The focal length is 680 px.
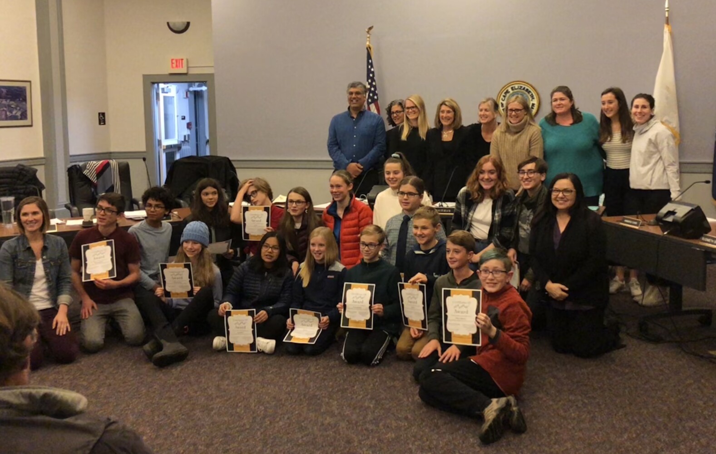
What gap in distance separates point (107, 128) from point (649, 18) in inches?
283

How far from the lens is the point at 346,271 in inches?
164

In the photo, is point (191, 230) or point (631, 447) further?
point (191, 230)

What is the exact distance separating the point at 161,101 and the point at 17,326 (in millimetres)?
9175

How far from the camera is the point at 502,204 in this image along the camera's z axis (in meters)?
4.31

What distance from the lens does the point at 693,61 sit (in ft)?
20.8

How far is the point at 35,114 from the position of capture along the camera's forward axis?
27.5ft

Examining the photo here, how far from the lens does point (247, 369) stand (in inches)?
152

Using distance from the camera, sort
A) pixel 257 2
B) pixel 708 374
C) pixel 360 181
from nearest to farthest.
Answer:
pixel 708 374, pixel 360 181, pixel 257 2

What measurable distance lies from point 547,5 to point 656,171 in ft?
8.69

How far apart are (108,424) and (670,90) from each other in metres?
6.26

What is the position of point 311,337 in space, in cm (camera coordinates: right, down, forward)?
(-28, 66, 405)

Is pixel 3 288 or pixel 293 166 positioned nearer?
pixel 3 288

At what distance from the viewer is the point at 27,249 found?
4055 millimetres

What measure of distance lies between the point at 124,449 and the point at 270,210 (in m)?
3.69

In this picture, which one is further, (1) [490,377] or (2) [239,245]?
(2) [239,245]

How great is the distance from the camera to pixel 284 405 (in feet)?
11.0

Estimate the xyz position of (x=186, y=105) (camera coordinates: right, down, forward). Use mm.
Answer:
(-2779, -1972, 11000)

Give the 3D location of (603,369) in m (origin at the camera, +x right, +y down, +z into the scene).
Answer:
(1.38, 0.80, 3.81)

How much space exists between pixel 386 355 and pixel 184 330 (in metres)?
1.38

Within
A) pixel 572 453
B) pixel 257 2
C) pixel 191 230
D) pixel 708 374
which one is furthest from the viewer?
pixel 257 2

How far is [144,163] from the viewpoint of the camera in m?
9.79

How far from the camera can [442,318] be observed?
3375mm
